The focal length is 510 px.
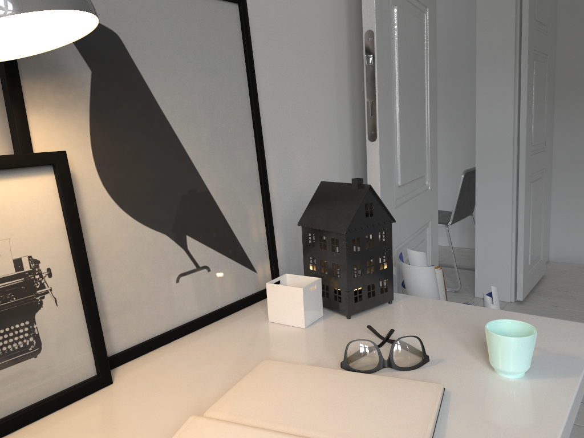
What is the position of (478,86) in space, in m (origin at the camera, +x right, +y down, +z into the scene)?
(1.10, -0.77, 2.99)

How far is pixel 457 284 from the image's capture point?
3.50 metres

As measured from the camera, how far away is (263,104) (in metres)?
1.15

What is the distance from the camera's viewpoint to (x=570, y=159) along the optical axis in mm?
3769

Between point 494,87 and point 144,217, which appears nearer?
point 144,217

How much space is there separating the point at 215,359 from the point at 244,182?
37 centimetres

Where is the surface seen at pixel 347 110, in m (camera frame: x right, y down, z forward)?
(0.16, -0.30, 1.44)

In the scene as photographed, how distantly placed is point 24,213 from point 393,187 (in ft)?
3.18

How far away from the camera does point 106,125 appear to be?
773 millimetres

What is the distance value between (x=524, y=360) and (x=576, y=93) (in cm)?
366

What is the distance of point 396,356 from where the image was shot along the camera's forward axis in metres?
0.71

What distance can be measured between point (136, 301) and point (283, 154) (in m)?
0.55

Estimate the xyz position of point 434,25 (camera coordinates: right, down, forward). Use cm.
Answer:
(49, -66, 175)

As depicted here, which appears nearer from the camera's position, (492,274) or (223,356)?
(223,356)

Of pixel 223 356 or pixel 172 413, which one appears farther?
pixel 223 356

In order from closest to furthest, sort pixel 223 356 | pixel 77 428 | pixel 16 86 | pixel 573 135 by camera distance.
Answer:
pixel 77 428 → pixel 16 86 → pixel 223 356 → pixel 573 135

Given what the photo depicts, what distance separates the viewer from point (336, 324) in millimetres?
892

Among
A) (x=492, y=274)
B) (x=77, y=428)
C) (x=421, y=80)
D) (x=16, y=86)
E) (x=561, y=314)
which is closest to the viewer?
(x=77, y=428)

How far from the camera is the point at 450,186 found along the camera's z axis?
175 inches

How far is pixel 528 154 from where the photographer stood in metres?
2.94

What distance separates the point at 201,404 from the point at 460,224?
4.13 m

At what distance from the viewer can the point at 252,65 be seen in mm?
1026

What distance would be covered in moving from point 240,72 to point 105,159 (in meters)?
0.36
